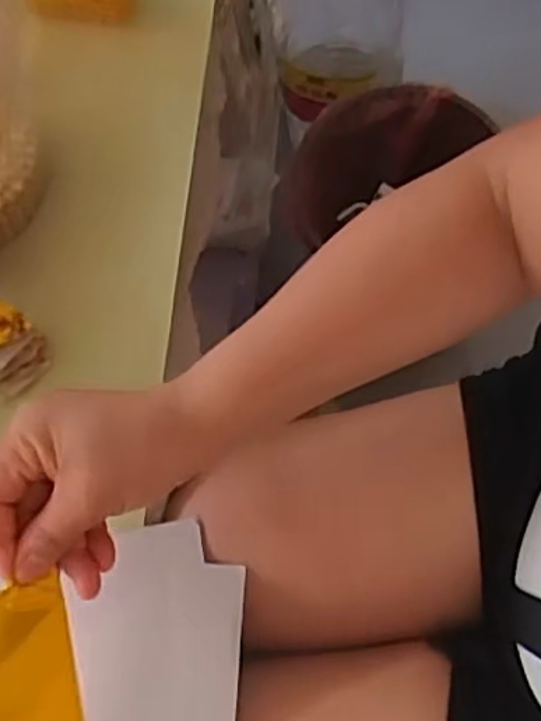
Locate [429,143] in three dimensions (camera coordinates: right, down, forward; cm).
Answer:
(17.5, -23.2, 87.2)

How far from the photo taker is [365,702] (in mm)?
454

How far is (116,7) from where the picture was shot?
61.5 cm

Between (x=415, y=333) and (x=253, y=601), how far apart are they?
18.7 centimetres

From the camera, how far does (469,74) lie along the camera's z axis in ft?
4.294

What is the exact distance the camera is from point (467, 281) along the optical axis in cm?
41.4

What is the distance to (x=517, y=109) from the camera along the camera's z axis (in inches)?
51.73

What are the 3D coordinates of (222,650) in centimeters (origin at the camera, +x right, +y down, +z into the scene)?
(-2.5, 16.6, 46.6)

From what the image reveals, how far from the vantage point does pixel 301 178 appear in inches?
34.09

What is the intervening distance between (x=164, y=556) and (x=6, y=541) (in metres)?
0.100

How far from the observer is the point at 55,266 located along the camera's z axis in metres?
0.575

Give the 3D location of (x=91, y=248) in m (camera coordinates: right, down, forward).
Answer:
(-0.118, -0.075, 0.579)

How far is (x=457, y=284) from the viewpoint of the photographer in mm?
414

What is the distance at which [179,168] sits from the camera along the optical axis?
1.942 ft
